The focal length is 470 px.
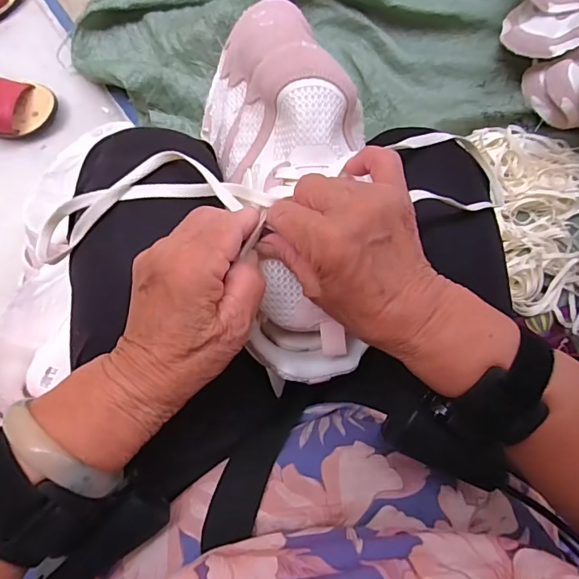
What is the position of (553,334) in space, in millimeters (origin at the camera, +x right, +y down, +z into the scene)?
(436, 73, 760)

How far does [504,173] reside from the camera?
2.457 feet

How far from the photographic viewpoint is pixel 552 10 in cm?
71.1

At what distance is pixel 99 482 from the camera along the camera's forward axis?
23.4cm

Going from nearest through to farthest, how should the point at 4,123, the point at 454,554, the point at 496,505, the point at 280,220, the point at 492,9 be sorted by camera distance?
1. the point at 454,554
2. the point at 280,220
3. the point at 496,505
4. the point at 4,123
5. the point at 492,9

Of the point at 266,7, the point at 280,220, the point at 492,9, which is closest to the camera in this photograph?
the point at 280,220

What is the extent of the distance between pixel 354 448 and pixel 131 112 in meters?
0.64

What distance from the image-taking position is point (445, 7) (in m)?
0.79

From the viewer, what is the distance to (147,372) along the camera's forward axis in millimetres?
240

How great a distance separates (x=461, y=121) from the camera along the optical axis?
0.74 meters

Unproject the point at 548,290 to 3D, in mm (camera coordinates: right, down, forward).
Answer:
(430, 0, 763)

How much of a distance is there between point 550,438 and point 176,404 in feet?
0.63

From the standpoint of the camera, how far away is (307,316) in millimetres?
305

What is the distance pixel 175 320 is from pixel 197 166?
11.2cm

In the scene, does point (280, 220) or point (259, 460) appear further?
point (259, 460)

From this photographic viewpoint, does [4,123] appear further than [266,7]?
Yes

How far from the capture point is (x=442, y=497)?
29.1 cm

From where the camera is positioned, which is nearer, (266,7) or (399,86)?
(266,7)

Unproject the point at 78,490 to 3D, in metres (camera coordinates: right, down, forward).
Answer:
(-0.098, 0.093, 0.229)

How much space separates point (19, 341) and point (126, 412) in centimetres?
37.1

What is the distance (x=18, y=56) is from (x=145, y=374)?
0.72 metres

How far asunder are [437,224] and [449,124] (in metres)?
0.47

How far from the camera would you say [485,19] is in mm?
783
